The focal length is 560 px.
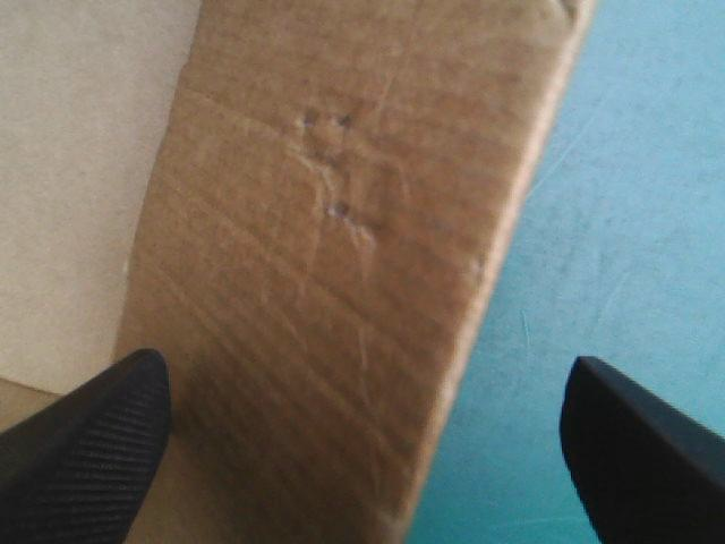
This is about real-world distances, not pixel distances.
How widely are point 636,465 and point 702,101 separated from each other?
0.128m

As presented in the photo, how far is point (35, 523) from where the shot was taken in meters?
0.075

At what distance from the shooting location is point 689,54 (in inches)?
6.76

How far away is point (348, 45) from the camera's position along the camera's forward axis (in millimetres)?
101

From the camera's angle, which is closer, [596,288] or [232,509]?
[232,509]

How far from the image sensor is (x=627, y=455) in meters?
0.097

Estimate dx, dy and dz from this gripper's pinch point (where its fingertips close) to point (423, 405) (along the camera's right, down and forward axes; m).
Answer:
(0.007, -0.011, -0.047)

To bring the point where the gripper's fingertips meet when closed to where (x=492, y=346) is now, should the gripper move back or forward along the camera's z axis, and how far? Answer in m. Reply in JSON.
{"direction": "forward", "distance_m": 0.064}

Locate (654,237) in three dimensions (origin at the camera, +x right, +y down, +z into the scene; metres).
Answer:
(0.093, -0.003, 0.180)

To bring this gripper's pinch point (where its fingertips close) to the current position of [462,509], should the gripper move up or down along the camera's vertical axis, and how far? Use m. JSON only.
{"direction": "down", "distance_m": 0.060}

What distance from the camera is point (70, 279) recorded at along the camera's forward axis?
183mm

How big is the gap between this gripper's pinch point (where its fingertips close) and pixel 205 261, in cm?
4.8

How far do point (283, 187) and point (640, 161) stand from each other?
12.3 centimetres

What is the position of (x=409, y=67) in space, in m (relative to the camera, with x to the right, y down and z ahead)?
(0.008, -0.028, 0.088)

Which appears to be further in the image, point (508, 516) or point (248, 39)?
point (508, 516)

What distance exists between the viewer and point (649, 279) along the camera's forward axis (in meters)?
0.182

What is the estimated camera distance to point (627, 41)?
6.73 inches

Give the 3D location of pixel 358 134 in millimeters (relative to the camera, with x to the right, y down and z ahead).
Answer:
(0, -19, 94)

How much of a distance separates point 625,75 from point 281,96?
0.377 ft

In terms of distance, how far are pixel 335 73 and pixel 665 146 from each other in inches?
4.87

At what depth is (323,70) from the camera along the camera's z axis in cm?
10.5

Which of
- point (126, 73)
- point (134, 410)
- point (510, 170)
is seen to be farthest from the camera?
point (126, 73)

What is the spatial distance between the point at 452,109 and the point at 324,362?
4.5 cm

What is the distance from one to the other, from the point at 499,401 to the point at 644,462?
0.324ft

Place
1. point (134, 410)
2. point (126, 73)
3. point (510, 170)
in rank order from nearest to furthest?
point (510, 170) < point (134, 410) < point (126, 73)

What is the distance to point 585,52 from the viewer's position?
0.171 m

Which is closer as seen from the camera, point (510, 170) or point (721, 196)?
point (510, 170)
